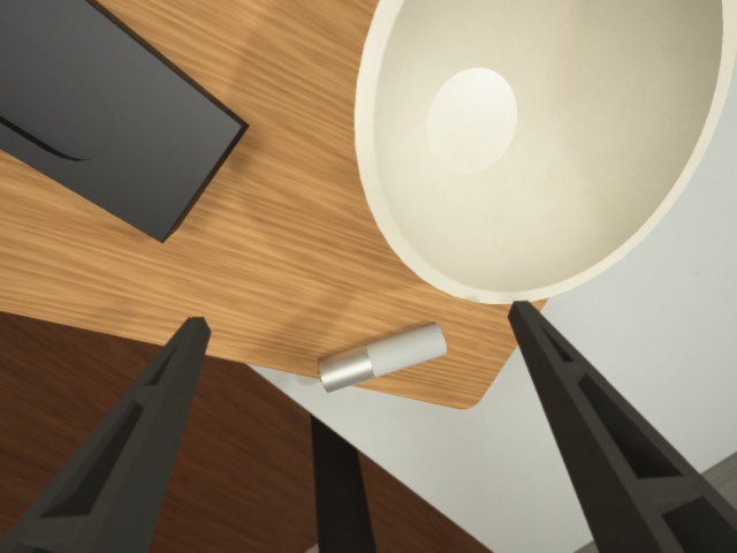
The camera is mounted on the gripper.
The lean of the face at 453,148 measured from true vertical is 90°.
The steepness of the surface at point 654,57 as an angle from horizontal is 61°.
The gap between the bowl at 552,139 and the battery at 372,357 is 48 mm.
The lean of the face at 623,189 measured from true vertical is 22°.
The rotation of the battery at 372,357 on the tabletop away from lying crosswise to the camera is 13°.
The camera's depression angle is 63°.
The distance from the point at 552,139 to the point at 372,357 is 127 mm.
